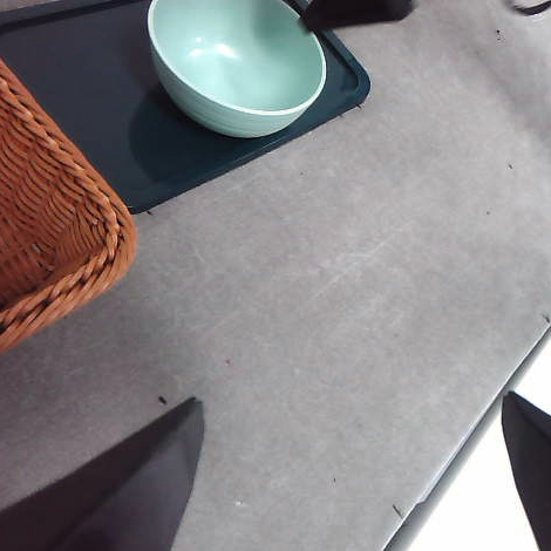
Prompt: After spinning the image half a turn, is the wicker basket located at <53, 231> on the right-hand side?
Response: yes

Prompt: From which side should air be blown at the wicker basket located at <53, 231> to move it away from the photo's middle, left or right?
Response: right

Prompt: Moving sideways, through which edge could the dark teal tray located at <79, 53> leave the frame after the shorter trip: right or left?
Response: left

Prompt: Which way should the dark teal tray located at <79, 53> slide to reach the farther side edge of the photo, left or right?
Response: right

